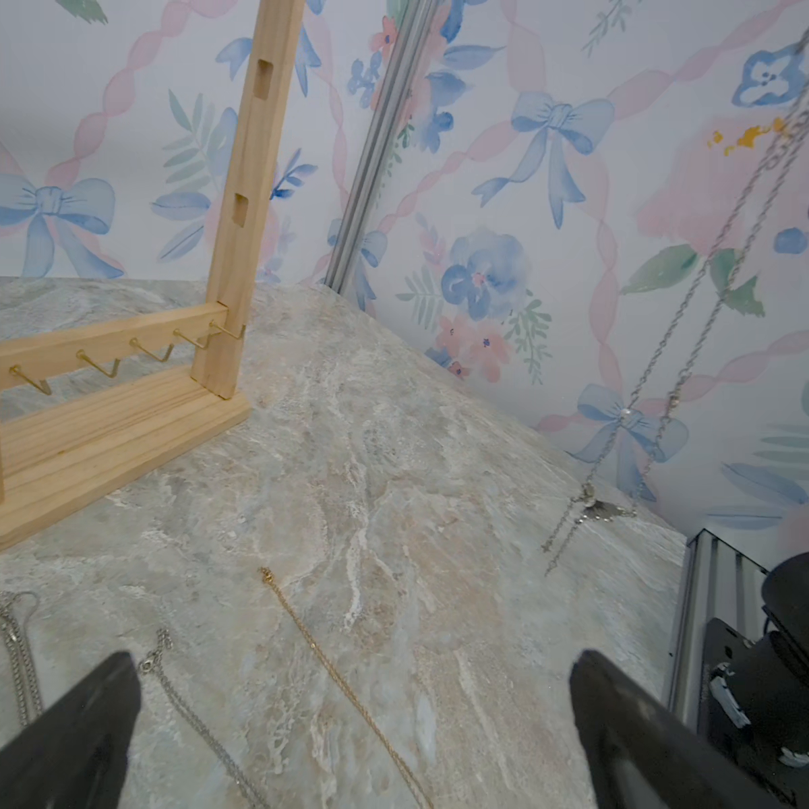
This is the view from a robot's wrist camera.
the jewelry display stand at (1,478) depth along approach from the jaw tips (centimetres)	16
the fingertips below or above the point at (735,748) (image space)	above
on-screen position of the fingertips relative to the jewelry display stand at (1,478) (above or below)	below
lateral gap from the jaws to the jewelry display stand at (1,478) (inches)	8 to the left
